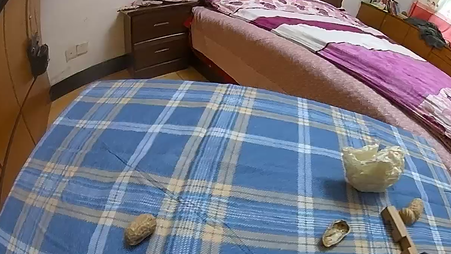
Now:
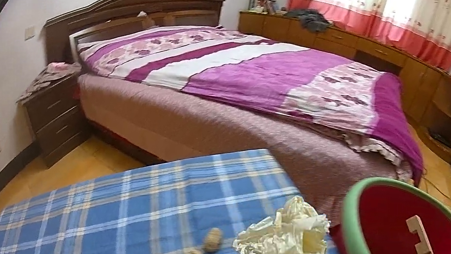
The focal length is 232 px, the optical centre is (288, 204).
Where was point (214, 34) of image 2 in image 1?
[338, 14]
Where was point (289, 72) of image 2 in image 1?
[417, 76]
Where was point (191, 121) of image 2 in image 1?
[324, 85]
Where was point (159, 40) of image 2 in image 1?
[285, 0]
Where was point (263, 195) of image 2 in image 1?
[439, 184]
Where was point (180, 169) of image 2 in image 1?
[363, 123]
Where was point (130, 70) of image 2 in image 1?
[257, 16]
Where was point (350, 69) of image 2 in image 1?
out of view
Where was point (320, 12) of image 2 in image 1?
[439, 29]
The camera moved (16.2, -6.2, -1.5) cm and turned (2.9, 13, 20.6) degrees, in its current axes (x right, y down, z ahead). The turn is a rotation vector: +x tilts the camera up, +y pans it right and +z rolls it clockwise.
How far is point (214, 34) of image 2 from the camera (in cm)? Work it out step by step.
In image 1: (338, 14)
Lens distortion: too large to triangulate
Depth ≈ 165.9 cm
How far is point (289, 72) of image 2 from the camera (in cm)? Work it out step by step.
In image 1: (417, 76)
Lens distortion: too large to triangulate
Depth ≈ 102.0 cm
